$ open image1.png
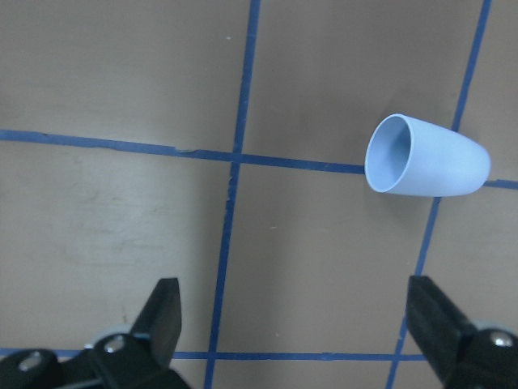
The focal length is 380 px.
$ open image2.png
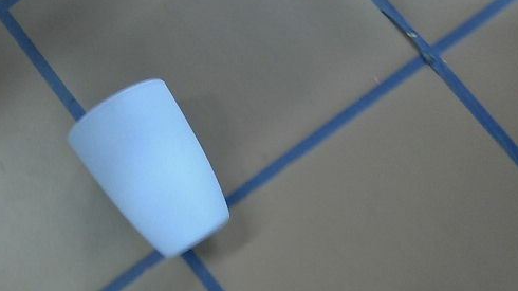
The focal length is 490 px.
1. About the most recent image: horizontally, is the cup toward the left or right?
Left
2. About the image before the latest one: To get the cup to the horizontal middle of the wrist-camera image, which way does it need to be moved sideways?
Left
